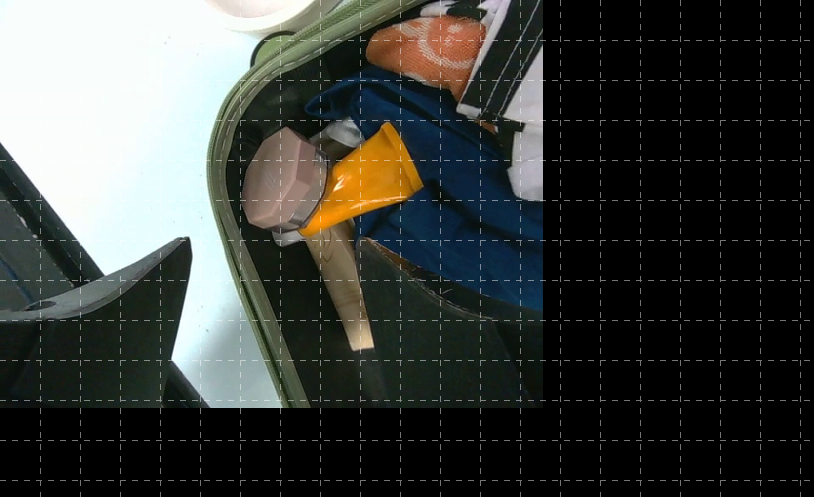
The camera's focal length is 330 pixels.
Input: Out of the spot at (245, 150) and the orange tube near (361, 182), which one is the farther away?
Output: The spot at (245, 150).
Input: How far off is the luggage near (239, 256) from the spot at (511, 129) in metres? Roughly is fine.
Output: 0.16 m.
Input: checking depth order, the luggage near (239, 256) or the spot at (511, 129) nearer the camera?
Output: The spot at (511, 129).
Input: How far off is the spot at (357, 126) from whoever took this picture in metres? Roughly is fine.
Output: 0.21 m.
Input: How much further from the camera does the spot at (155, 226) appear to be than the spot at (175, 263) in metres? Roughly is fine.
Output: 0.23 m.
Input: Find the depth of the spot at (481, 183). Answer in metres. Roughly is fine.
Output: 0.16 m.
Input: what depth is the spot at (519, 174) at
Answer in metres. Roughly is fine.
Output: 0.15 m.
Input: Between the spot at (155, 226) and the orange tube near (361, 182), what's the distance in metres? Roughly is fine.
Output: 0.24 m.
